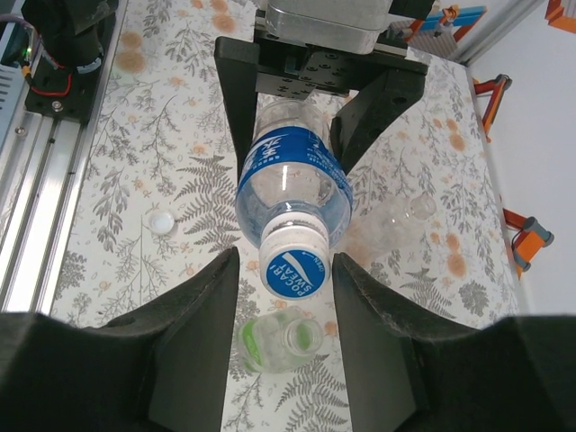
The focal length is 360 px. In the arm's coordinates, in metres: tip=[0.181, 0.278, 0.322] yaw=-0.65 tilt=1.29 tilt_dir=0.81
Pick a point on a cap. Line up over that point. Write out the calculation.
Cap: pixel (295, 263)
Spot straight below the gripper: (285, 260)
Gap right in the picture ≈ 0.002 m
Gap up in the picture ≈ -0.003 m
Picture right, in the arm's axes = (cos(yaw), sin(yaw)) = (cos(-0.65), sin(-0.65)) = (0.796, -0.605)
Picture up, in the arm's axes = (-sin(yaw), cos(yaw)) = (0.605, 0.796)
Move = gap right × picture right + gap up × picture up = 0.002 × (0.796, -0.605) + (-0.003) × (0.605, 0.796) = (0.000, -0.004) m
New position = tip + move = (0.181, 0.278) + (0.000, -0.004) = (0.181, 0.274) m
Length of the move = √(0.000² + (-0.004)²) = 0.004 m
Lined up already (within 0.02 m)? 0.004 < 0.02, so yes
